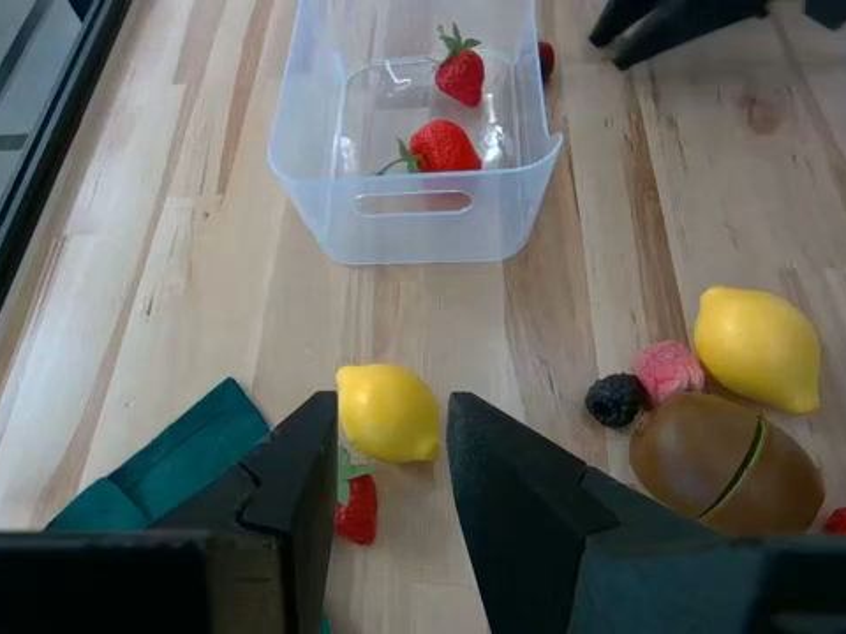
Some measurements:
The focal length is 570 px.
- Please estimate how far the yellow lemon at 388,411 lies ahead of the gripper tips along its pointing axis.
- 0.13 m or so.
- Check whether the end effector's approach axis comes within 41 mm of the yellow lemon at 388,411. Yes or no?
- no
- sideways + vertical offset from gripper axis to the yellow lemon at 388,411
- Shift 0.01 m to the right and 0.07 m down.
